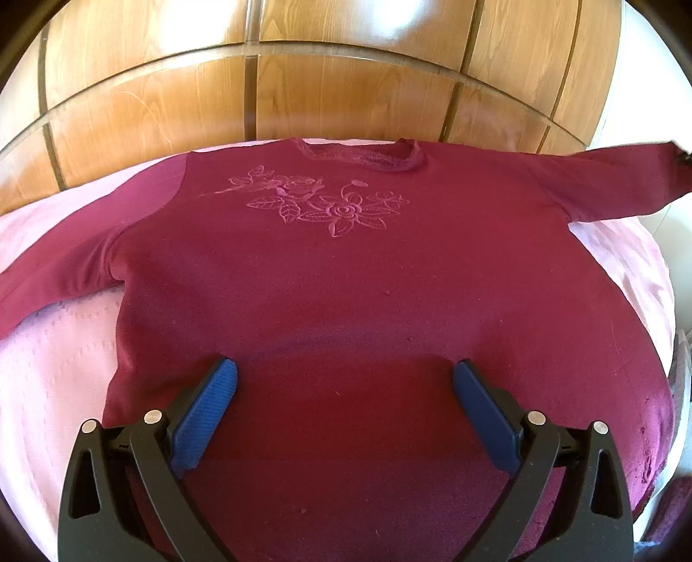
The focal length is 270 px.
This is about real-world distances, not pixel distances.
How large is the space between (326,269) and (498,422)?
10.5 cm

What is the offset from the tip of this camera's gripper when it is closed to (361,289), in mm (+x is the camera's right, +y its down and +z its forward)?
(8, -34, 0)

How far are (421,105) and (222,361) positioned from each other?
52.5 centimetres

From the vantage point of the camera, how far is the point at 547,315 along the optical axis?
138mm

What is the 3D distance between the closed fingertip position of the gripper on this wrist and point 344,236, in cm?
6.8

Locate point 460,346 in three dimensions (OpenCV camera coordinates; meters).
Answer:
(0.057, 0.029, 0.121)

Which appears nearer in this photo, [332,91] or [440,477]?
[440,477]

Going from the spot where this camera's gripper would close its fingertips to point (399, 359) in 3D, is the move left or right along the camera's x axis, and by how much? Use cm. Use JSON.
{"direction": "right", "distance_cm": 2.5}

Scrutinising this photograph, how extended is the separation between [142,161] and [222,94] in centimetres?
17.1

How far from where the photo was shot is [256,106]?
1.075ft

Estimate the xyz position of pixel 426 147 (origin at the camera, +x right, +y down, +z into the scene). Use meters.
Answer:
(0.089, -0.152, 0.250)

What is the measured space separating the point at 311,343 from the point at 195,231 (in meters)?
0.098

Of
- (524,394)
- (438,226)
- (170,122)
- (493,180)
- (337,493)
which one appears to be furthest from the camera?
(170,122)

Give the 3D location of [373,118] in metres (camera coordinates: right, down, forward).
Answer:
(0.052, -0.304, 0.406)

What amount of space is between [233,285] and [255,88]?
14.19 inches

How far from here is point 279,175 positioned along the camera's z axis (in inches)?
7.41

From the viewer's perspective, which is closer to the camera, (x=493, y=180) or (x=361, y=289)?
(x=361, y=289)

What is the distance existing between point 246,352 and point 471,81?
60.4cm

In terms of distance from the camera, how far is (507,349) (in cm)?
12.2

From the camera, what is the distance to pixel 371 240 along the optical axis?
153 millimetres

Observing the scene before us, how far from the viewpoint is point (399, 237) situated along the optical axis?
0.514ft

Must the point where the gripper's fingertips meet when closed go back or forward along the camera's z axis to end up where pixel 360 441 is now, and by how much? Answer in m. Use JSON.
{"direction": "back", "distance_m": 0.039}

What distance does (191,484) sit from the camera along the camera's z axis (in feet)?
0.225

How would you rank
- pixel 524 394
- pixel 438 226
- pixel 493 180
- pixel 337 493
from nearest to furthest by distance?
pixel 337 493 → pixel 524 394 → pixel 438 226 → pixel 493 180

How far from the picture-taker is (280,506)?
7.0 centimetres

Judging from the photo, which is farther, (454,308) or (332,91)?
(332,91)

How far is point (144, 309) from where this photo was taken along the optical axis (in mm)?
102
